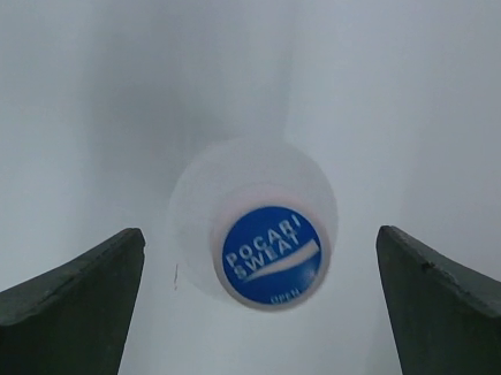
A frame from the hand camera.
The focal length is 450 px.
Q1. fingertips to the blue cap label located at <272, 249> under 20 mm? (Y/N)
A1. N

